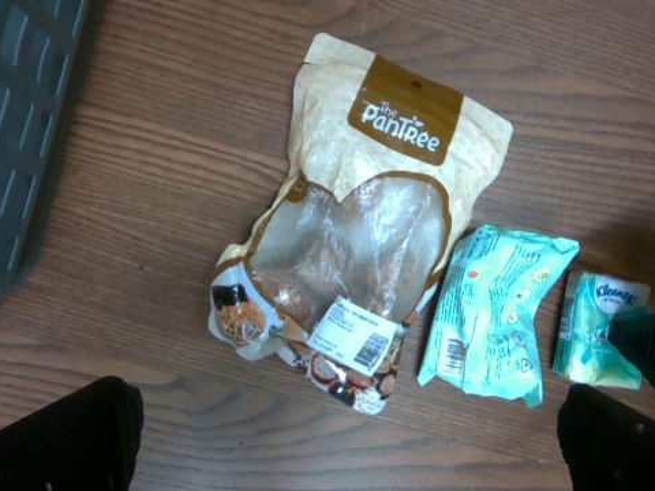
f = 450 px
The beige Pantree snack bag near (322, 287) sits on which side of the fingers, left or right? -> left
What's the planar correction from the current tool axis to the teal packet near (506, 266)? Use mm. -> right by 104; down by 66
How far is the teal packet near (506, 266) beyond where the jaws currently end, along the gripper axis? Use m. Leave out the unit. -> 0.181
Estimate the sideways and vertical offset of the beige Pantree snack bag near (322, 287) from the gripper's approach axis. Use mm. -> left by 14; down by 72
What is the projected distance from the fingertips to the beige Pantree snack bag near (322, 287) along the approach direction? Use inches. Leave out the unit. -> 6.5
